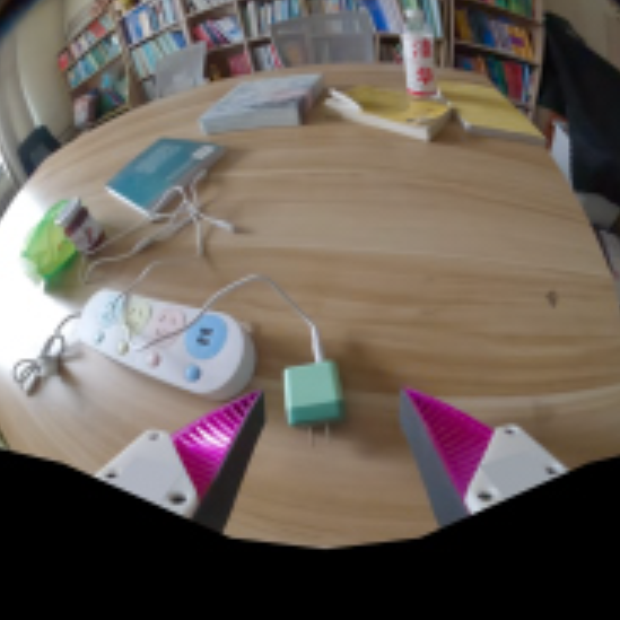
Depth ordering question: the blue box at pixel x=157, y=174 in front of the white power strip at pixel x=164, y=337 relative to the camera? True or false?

false

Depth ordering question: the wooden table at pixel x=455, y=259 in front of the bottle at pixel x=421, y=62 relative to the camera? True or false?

true

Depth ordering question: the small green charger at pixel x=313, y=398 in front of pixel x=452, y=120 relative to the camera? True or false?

true

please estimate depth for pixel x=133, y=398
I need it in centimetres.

25.0 centimetres

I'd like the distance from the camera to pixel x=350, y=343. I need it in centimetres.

24.6 centimetres

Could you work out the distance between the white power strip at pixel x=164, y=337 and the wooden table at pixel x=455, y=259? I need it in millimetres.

286 millimetres

